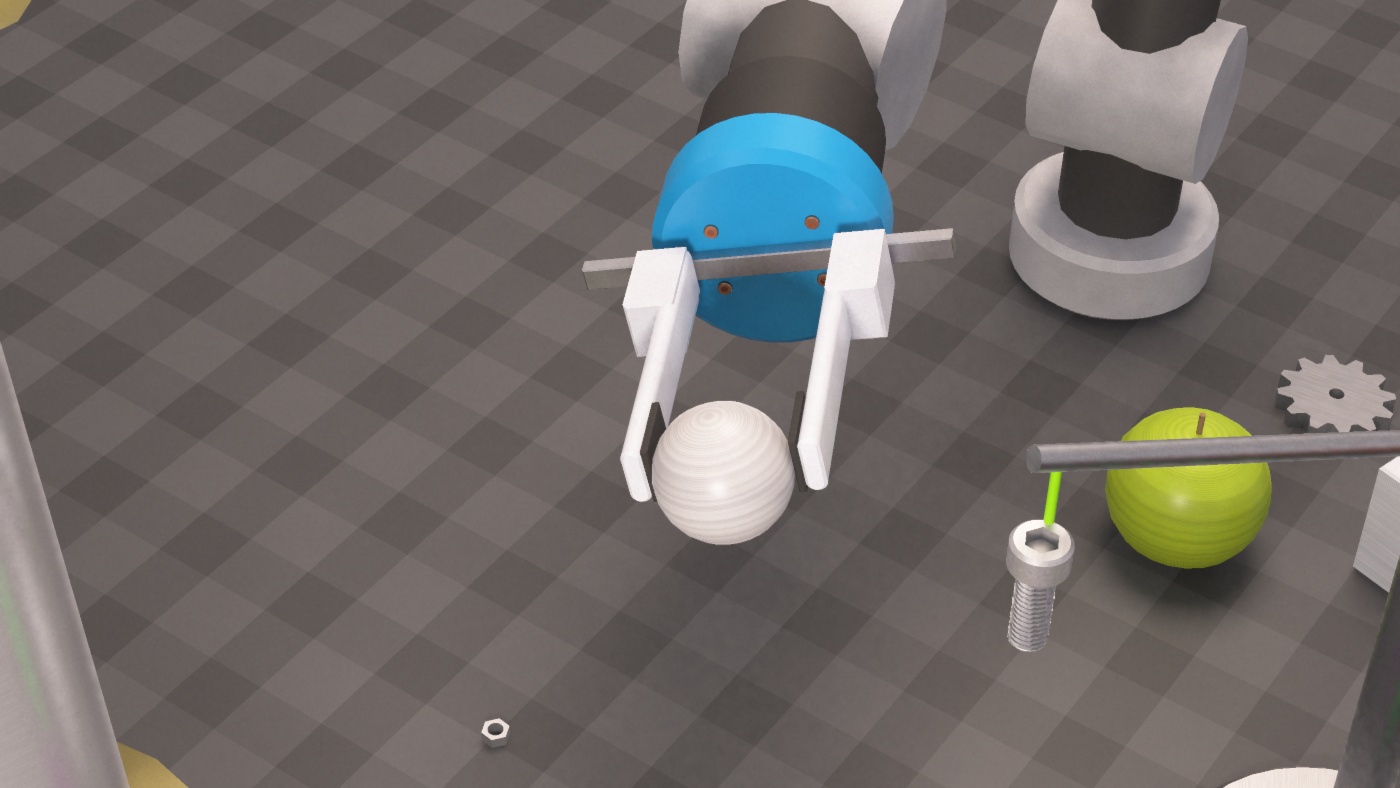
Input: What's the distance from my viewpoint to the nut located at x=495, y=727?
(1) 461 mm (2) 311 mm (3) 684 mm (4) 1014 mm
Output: 4
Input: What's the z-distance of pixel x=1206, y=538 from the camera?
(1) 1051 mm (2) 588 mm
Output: 1
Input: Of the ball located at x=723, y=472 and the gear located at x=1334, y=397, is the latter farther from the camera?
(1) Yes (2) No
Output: 1
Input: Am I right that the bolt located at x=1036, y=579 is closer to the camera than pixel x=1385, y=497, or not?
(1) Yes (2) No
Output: 1
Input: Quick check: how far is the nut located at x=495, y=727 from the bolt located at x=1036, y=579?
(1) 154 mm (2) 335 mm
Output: 2
